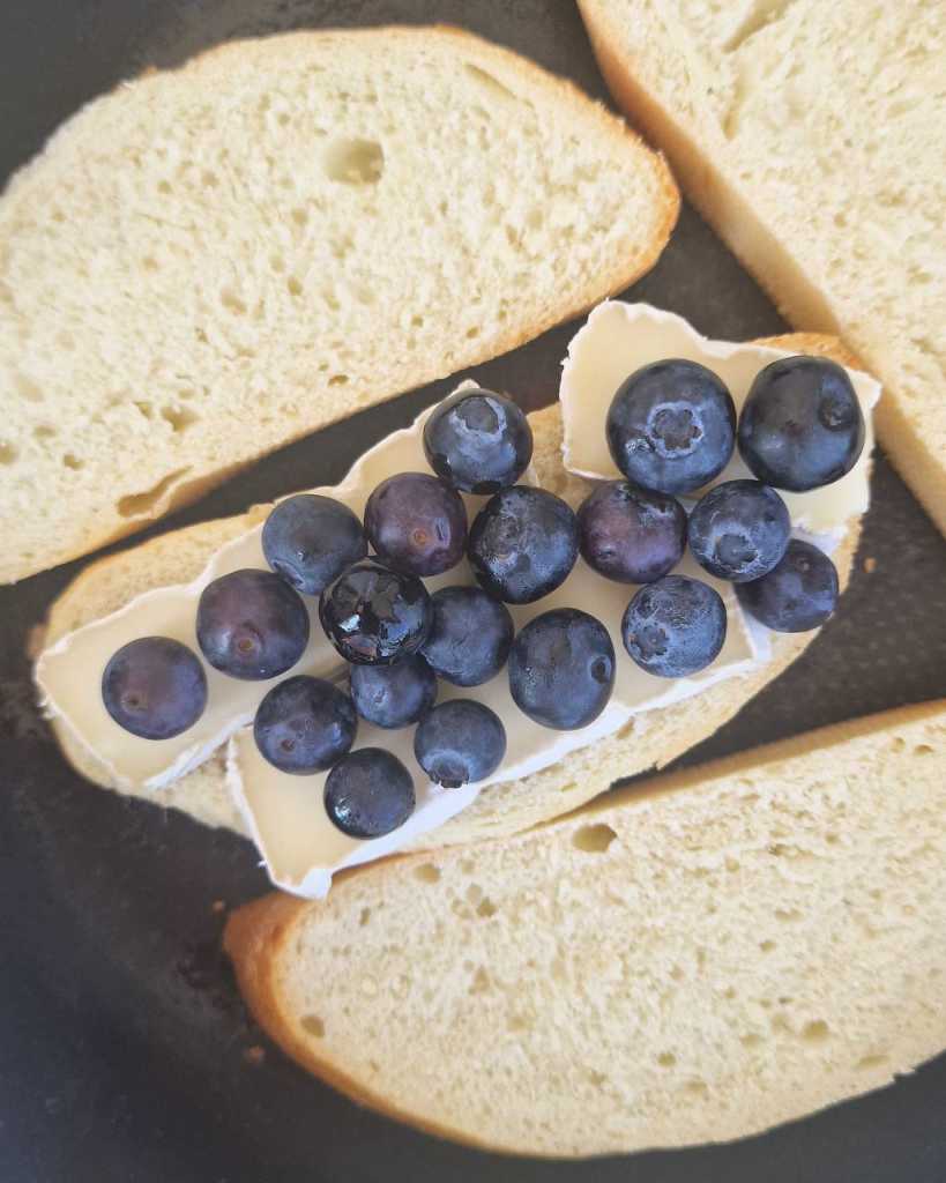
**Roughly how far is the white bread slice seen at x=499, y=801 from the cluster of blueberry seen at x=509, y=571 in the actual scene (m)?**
0.047

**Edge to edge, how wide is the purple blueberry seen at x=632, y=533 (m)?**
0.015

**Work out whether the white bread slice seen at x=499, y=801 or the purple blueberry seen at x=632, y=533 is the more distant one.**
white bread slice

